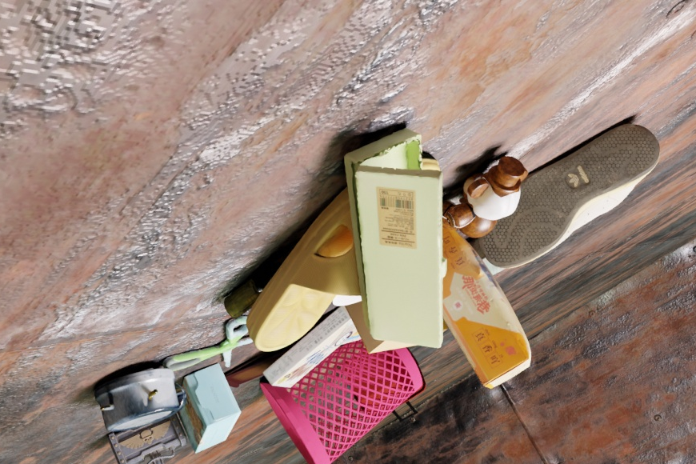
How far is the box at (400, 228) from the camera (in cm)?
62.1
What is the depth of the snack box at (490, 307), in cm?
92.7
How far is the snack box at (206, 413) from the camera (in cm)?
101.9
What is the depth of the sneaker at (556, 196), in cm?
91.2
